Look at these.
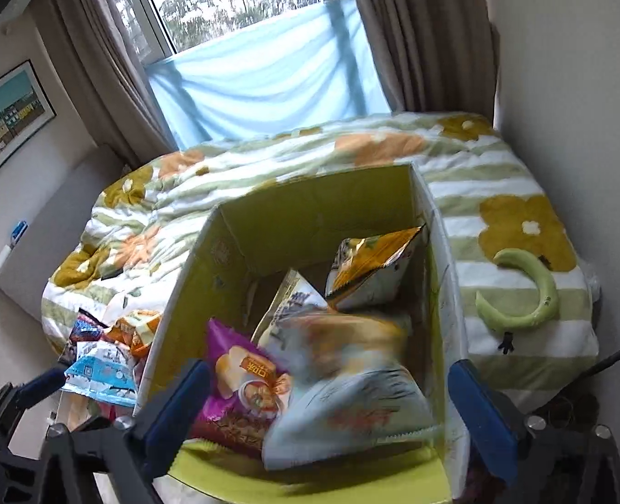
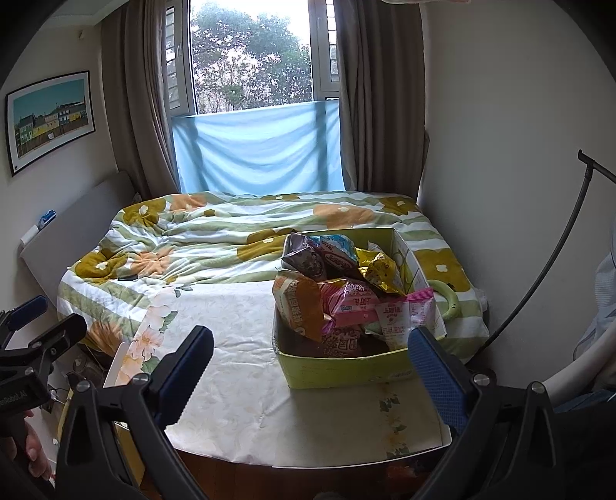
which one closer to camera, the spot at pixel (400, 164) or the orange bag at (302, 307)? orange bag at (302, 307)
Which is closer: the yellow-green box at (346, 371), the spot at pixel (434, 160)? yellow-green box at (346, 371)
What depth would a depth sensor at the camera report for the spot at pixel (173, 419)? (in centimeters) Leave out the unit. 6.3
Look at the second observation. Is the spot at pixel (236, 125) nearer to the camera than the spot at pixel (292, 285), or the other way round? spot at pixel (292, 285)
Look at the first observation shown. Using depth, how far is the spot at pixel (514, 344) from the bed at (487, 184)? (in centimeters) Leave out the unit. 44.4
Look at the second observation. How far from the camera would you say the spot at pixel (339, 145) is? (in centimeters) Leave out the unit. 148.5
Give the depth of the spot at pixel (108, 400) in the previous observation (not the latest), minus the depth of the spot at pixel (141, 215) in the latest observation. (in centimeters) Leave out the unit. -89.0
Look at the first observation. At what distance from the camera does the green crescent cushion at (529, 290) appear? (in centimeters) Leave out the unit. 41.7
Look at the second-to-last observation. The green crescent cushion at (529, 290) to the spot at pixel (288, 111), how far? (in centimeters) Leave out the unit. 136.9
